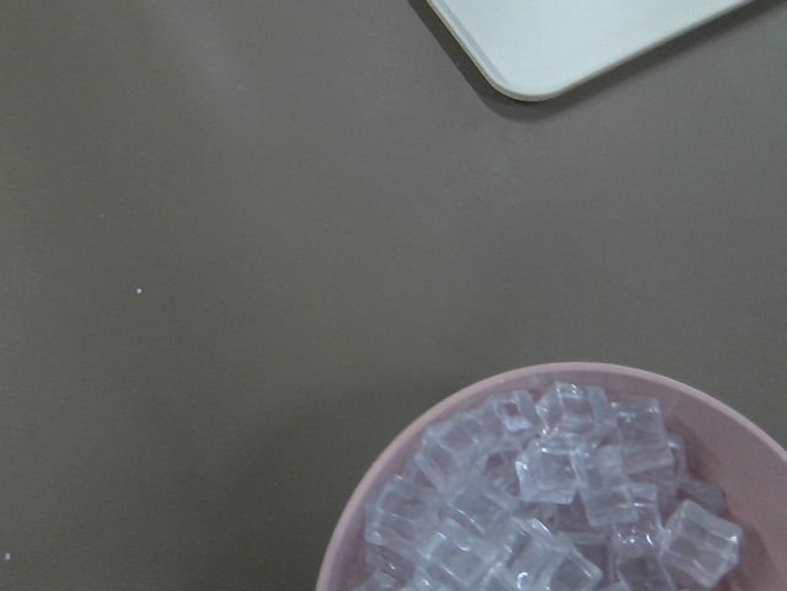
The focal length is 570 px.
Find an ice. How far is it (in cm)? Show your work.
Pixel: (701, 542)
Edges: (666, 532), (733, 567)
Apparent size = √((733 − 666)² + (567 − 532)²) = 76 px
Physical size ≈ 3.1 cm
Depth = focal length × physical size / apparent size = 570 × 3.1 / 76 = 23.2 cm
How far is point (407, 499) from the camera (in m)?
0.231
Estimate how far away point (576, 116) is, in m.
0.385
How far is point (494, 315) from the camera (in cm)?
34.0
